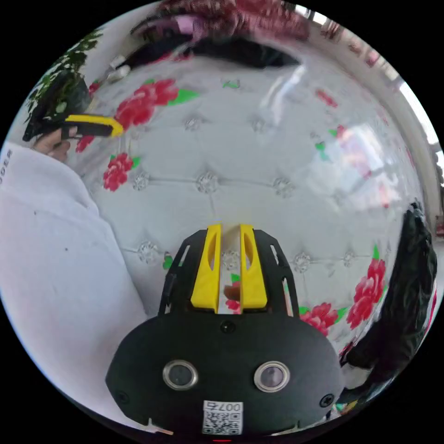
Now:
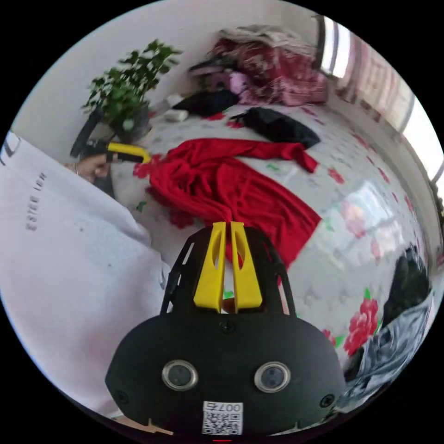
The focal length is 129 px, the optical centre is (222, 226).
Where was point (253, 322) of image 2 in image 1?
on the gripper
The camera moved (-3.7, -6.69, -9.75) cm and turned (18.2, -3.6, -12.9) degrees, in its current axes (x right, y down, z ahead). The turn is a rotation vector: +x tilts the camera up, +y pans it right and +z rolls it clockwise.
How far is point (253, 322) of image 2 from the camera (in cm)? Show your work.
In image 1: it moves with the camera, so can't triangulate
Depth by eye ≈ 4.4 cm
